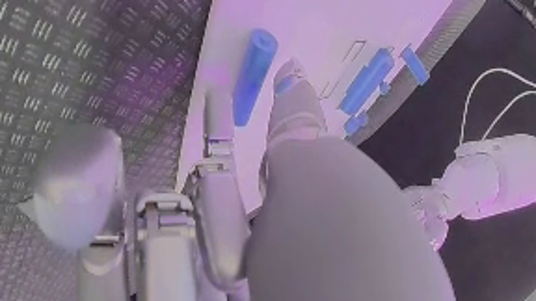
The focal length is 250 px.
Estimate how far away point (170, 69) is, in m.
0.113
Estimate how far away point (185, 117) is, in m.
0.148
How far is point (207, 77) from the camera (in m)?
0.125
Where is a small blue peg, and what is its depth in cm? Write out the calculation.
Location: (255, 77)
Edges: (240, 127), (265, 32)
Apparent span = sqrt((265 - 240)^2 + (127 - 32)^2) = 98 px
Physical span: about 5.0 cm
Depth = focal length * physical span / apparent span = 250 * 5.0 / 98 = 12.8 cm
